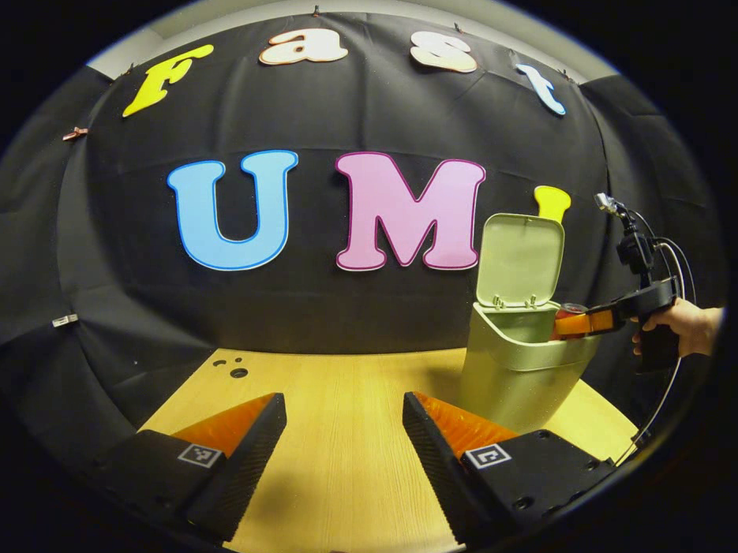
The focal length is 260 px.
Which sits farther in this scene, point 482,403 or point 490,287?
point 490,287

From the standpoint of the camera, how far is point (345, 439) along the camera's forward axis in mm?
394

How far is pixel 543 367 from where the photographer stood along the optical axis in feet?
0.925

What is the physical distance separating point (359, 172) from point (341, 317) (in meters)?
0.399

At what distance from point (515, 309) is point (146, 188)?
937mm

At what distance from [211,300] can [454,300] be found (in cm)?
64.6

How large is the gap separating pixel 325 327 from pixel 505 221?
51.0 centimetres

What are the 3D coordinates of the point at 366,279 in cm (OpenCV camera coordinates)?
(-0.5, 0.8, 60.1)

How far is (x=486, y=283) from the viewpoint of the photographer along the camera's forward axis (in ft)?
1.504

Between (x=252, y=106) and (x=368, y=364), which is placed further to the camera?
(x=368, y=364)

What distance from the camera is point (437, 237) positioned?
0.584 metres

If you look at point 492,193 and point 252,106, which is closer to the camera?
point 252,106

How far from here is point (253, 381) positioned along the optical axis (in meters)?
0.559

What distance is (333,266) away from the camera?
0.577 meters

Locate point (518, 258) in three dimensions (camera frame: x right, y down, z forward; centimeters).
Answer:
(30.4, -4.3, 44.6)

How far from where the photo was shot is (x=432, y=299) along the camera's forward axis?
2.122ft

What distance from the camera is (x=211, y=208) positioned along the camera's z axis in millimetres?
481

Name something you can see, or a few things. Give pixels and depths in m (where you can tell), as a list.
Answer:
- black cable (663,396)
- table (339,435): 0.403 m
